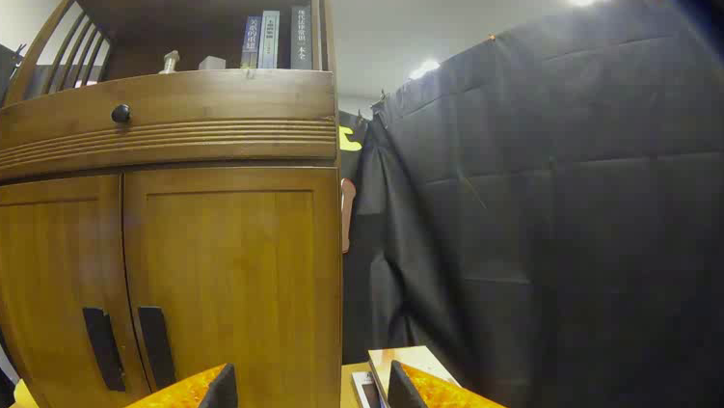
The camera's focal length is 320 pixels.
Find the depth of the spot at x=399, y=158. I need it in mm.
1438 mm
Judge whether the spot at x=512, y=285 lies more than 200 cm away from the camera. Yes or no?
no
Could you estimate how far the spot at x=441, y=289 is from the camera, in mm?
1127 mm
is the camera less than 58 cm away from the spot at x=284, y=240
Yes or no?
yes
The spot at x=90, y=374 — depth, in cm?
23.0 cm
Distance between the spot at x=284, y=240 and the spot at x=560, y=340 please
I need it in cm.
80.1 cm
